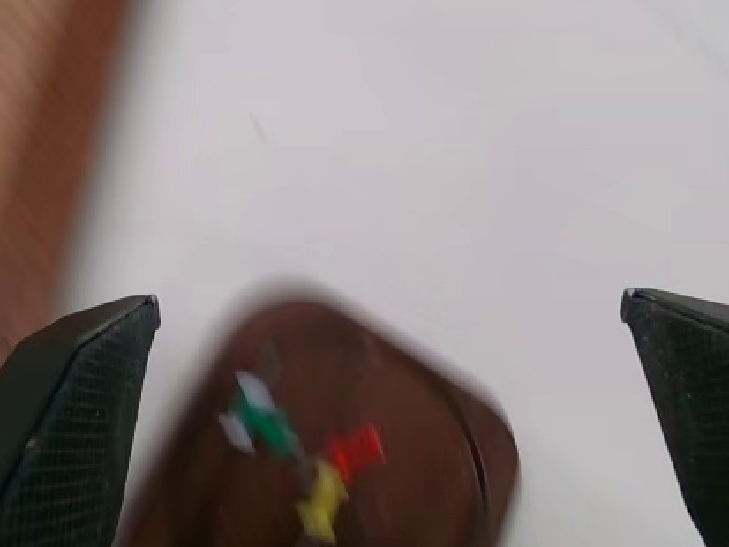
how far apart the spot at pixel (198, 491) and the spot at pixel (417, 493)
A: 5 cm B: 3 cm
A
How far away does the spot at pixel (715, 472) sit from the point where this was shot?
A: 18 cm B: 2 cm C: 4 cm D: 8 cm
D
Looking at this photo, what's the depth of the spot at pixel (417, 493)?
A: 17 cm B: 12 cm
A
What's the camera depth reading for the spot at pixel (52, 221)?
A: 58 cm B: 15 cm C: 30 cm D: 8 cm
B
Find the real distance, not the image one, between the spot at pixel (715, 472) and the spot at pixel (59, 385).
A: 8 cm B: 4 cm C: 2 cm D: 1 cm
A
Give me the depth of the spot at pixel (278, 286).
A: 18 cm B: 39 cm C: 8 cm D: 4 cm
A
